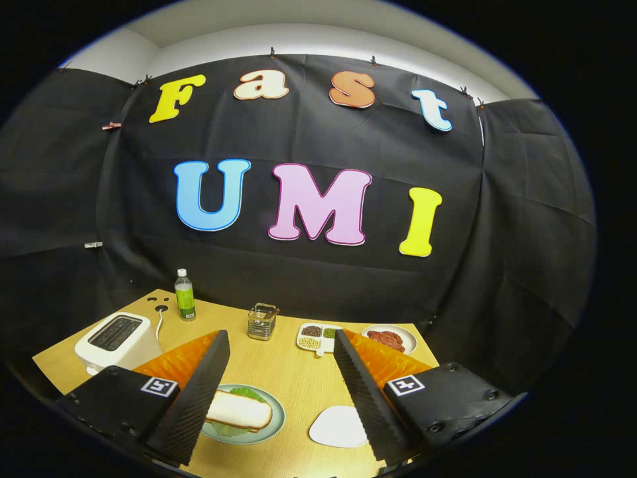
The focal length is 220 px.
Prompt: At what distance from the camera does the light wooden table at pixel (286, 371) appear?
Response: about 47 centimeters

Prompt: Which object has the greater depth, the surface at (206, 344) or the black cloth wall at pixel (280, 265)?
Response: the black cloth wall at pixel (280, 265)

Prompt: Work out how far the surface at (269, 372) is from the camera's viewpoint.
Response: about 45 centimeters

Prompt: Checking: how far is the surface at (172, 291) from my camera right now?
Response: about 80 centimeters

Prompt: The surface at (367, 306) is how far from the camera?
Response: about 83 centimeters

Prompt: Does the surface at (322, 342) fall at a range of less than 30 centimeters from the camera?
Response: no

